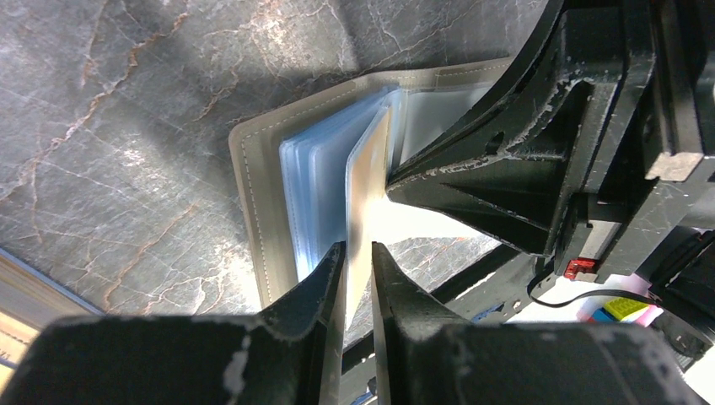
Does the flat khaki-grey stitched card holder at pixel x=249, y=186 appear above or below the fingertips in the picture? above
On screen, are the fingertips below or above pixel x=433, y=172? below
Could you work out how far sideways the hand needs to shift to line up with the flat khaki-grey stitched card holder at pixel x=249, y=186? 47 millimetres left
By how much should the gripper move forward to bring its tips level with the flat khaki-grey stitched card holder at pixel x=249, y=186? 26 millimetres
